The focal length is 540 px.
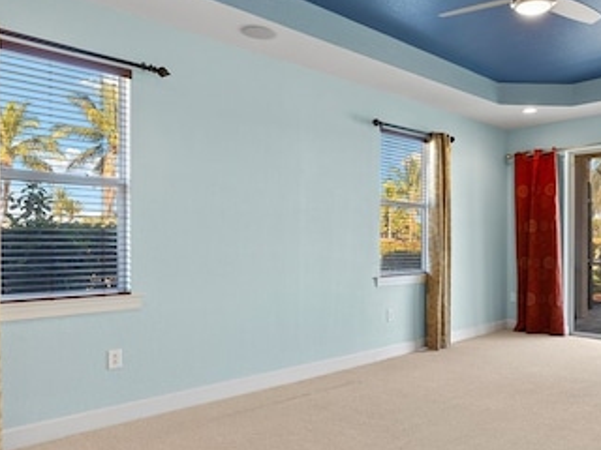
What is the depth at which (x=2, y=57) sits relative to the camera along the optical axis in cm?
338

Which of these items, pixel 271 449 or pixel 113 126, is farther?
pixel 113 126

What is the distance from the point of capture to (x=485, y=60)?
4.84 metres

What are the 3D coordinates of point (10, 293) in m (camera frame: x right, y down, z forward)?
(-1.52, 0.39, 3.33)

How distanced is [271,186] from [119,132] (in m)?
1.11

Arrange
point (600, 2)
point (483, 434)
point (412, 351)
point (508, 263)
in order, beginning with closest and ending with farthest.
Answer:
1. point (483, 434)
2. point (600, 2)
3. point (412, 351)
4. point (508, 263)

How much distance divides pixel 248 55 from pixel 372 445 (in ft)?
9.58

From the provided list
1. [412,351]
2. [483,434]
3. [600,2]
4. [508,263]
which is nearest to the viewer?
[483,434]

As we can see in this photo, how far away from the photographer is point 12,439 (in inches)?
127

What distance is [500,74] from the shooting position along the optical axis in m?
5.20

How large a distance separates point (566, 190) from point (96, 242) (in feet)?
16.1

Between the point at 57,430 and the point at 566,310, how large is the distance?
16.7 feet

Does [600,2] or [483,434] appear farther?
[600,2]

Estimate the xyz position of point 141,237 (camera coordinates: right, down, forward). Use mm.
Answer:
(-958, 89, 3729)

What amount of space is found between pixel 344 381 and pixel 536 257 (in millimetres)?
3073

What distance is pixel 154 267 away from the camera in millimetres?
3772

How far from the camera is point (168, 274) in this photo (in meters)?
3.82

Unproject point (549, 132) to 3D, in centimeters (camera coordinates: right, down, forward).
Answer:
(296, -112, 603)

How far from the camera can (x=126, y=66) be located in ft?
12.1

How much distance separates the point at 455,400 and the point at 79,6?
135 inches

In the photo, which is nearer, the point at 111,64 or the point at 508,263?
the point at 111,64

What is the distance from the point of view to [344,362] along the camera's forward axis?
4.71 meters

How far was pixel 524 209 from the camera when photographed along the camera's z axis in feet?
20.0
